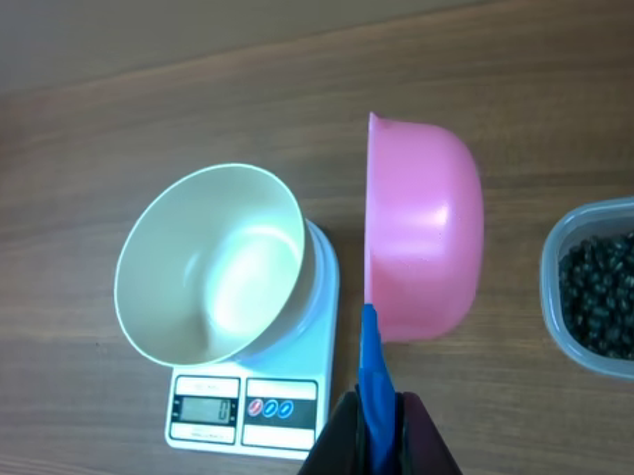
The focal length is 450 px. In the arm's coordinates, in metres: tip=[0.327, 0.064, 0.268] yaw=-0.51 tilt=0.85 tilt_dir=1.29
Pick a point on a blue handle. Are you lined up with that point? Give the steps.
Blue handle: at (376, 384)
Going straight down, the gripper lands at: (474, 429)
Error right in the picture ~ 0.003 m
Error up in the picture ~ 0.004 m
Picture right, in the arm's axes = (cos(yaw), sin(yaw)) = (cos(-0.51), sin(-0.51)) = (0.873, -0.488)
Picture up, in the arm's axes = (-sin(yaw), cos(yaw)) = (0.488, 0.873)
Move = error right * picture right + error up * picture up = 0.003 * (0.873, -0.488) + 0.004 * (0.488, 0.873) = (0.005, 0.002) m
Target = tip + move = (0.327, 0.064) + (0.005, 0.002) = (0.332, 0.066) m
Length of the move = sqrt(0.005**2 + 0.002**2) = 0.005 m
Lined up (within 0.02 m)? 0.005 < 0.02, so yes
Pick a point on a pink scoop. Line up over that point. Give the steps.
Pink scoop: at (424, 189)
Going straight down, the gripper lands at: (474, 429)
Error right in the picture ~ 0.011 m, after correcting for the viewing angle (in raw pixels, the point is left of the landing spot)
Error up in the picture ~ 0.052 m
Picture right, in the arm's axes = (cos(yaw), sin(yaw)) = (cos(-0.51), sin(-0.51)) = (0.873, -0.488)
Picture up, in the arm's axes = (-sin(yaw), cos(yaw)) = (0.488, 0.873)
Move = error right * picture right + error up * picture up = 0.011 * (0.873, -0.488) + 0.052 * (0.488, 0.873) = (0.035, 0.040) m
Target = tip + move = (0.327, 0.064) + (0.035, 0.040) = (0.362, 0.104) m
Length of the move = sqrt(0.035**2 + 0.040**2) = 0.053 m
Already lined up (within 0.02 m)? 0.053 >= 0.02, so no
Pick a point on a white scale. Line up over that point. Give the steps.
White scale: at (249, 403)
Going straight down, the gripper lands at: (474, 429)
Error right in the picture ~ -0.185 m
Error up in the picture ~ 0.019 m
Picture right, in the arm's axes = (cos(yaw), sin(yaw)) = (cos(-0.51), sin(-0.51)) = (0.873, -0.488)
Picture up, in the arm's axes = (-sin(yaw), cos(yaw)) = (0.488, 0.873)
Move = error right * picture right + error up * picture up = -0.185 * (0.873, -0.488) + 0.019 * (0.488, 0.873) = (-0.152, 0.107) m
Target = tip + move = (0.327, 0.064) + (-0.152, 0.107) = (0.175, 0.171) m
Length of the move = sqrt((-0.152)**2 + 0.107**2) = 0.186 m
Already lined up (within 0.02 m)? 0.186 >= 0.02, so no
